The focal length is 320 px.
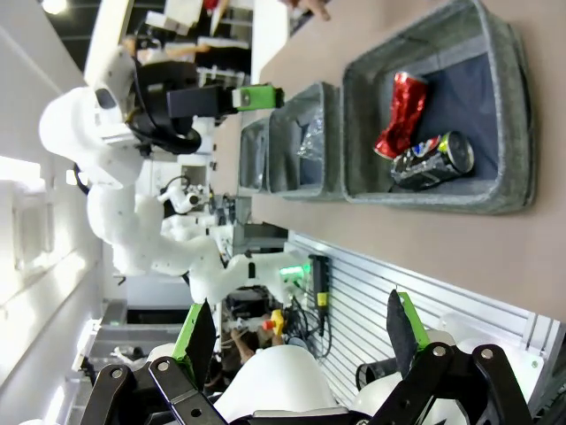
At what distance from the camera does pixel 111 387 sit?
0.275 ft

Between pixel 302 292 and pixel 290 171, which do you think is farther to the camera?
pixel 302 292

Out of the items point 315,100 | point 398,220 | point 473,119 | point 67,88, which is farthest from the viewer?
point 67,88

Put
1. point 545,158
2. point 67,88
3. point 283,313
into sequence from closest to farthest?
point 545,158 → point 283,313 → point 67,88

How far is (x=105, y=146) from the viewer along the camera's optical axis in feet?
1.15

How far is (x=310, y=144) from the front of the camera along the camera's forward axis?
0.64m

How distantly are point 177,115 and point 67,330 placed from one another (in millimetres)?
4245

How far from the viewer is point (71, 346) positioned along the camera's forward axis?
332.8cm

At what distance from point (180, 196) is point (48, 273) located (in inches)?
81.91

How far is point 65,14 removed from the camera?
3.86 meters

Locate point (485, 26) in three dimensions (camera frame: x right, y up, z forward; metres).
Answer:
(0.194, 0.184, 0.222)

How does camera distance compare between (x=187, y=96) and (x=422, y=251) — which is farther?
(x=422, y=251)

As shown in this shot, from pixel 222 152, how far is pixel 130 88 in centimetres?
225.6

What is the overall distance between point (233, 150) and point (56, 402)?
3129 mm

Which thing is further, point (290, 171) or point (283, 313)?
point (283, 313)

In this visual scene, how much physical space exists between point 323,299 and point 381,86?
667 millimetres

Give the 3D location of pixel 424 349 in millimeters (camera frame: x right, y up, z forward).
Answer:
(48, -43, 96)

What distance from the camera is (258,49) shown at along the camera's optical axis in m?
1.79

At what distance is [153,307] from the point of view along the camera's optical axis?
18.454ft

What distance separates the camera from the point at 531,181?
0.849 ft

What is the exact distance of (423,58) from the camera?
0.40 metres

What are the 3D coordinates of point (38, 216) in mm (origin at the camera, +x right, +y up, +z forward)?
(-2422, 40, 2598)

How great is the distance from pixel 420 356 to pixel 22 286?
10.327ft
